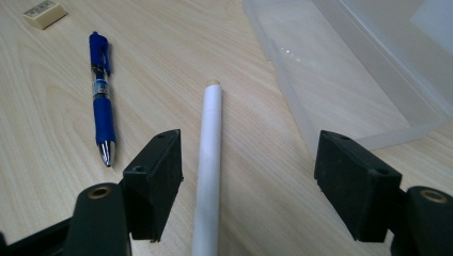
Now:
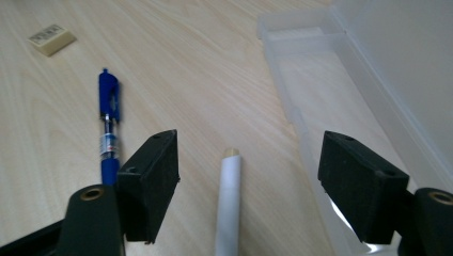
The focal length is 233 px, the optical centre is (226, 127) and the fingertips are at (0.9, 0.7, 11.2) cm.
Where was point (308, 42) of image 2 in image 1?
out of view
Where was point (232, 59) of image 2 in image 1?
[213, 15]
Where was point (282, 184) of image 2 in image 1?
[262, 107]
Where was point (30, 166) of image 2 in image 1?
[30, 115]
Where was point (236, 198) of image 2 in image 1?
[218, 117]
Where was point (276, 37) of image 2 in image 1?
out of view
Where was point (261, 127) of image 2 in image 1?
[241, 65]
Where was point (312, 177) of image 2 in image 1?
[290, 100]
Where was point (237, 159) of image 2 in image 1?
[218, 87]
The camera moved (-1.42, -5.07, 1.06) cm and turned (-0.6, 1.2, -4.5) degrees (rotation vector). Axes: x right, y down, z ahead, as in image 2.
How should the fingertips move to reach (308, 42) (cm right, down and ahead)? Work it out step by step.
Same point in image 1: out of view, so can't triangulate
Depth by eye ~ 21.2 cm
Right of the camera ~ 7.5 cm
Down from the camera ~ -7.9 cm
From the fingertips = (right, down, depth) - fingertips = (7.5, -7.9, 21.2) - (0.9, 0.7, 11.2) = (6.6, -8.6, 10.0) cm
Would the fingertips close on that exact spot? no
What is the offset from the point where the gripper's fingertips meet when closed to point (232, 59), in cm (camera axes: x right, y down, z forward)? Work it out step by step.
Same point in image 1: (213, 15)
Lens distortion: small
With the camera's turn undone = (213, 15) rotated by (0.6, -1.2, 4.5) degrees = (217, 11)
Shift in y = 11 - 59 = -48 px
Pixels from centre = 11 - 127 = -116 px
Depth = (focal length * move down - pixels from centre * move ahead) / shift = (233 * (-5.07) - (-116) * 1.06) / (-48) = (-1181.31 - (-122.96)) / (-48) = -1058.35 / (-48) = 22.0 cm
Right of the camera = (x - centre x) * depth / focal length = (232 - 226) * 22.0 / 233 = 0.6 cm
Down from the camera = (y - centre y) * depth / focal length = (59 - 127) * 22.0 / 233 = -6.4 cm
From the fingertips = (right, down, depth) - fingertips = (0.6, -6.4, 22.0) - (0.9, 0.7, 11.2) = (-0.3, -7.1, 10.8) cm
Would the fingertips close on that exact spot? no
